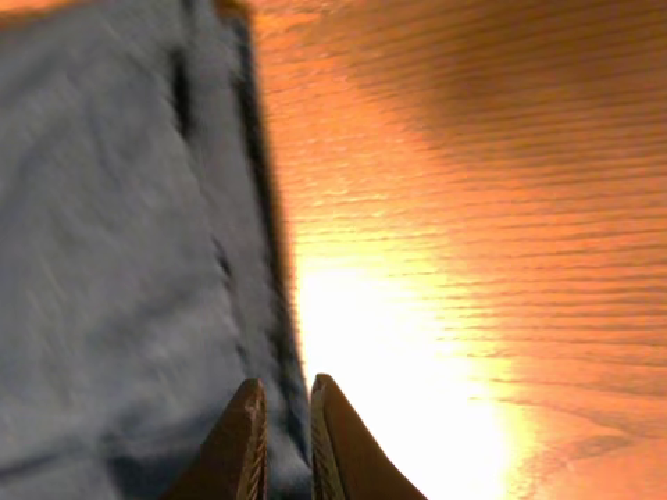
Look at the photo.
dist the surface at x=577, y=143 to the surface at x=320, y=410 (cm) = 15.0
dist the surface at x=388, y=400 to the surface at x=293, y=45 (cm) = 16.2
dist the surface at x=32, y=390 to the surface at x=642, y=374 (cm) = 31.1
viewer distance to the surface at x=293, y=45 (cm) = 18.7
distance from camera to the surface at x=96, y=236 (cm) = 22.4
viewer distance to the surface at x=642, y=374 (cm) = 18.8
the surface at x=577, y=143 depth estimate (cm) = 17.6
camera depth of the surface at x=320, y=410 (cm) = 7.9
